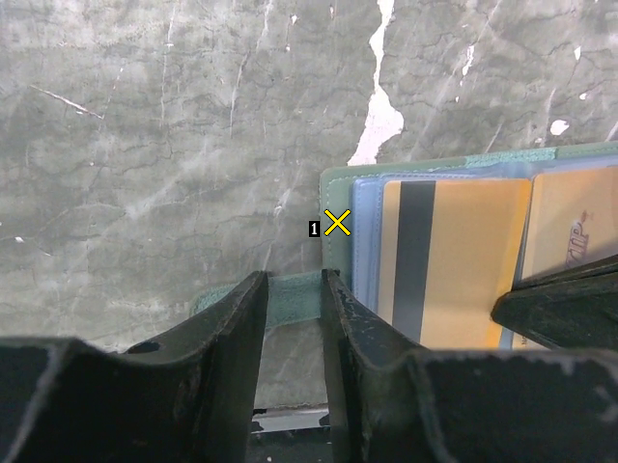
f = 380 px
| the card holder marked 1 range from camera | 0.150m |
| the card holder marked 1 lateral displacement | right 0.010m |
